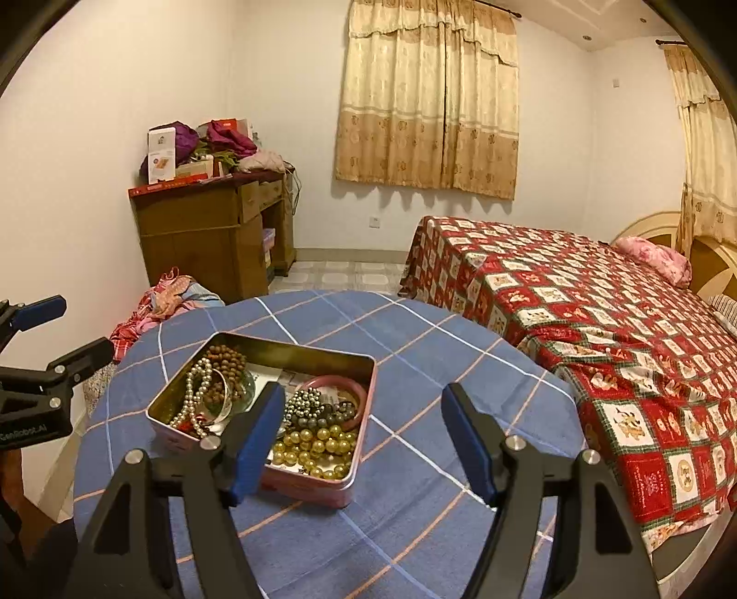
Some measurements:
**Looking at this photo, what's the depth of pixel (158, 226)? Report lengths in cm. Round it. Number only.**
104

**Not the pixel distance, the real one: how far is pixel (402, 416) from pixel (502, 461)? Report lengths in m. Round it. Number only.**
0.22

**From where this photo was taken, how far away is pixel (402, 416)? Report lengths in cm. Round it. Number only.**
28

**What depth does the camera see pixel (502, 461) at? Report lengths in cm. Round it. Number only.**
7

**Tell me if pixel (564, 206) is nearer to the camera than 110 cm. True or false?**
false

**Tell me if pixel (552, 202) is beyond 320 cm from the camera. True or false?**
false

